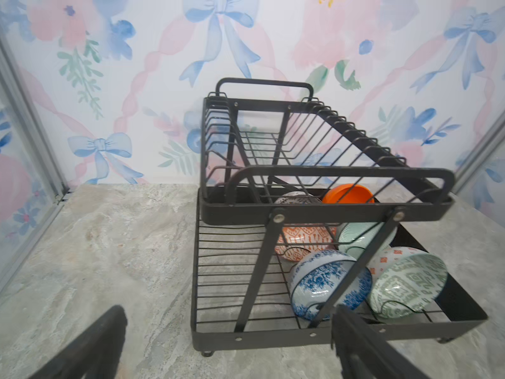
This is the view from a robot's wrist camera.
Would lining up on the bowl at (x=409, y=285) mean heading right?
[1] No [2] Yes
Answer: [2] Yes
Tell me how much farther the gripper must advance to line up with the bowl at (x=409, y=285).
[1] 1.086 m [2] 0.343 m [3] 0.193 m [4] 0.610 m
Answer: [3] 0.193 m
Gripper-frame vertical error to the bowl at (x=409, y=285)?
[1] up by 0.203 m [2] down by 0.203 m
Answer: [2] down by 0.203 m
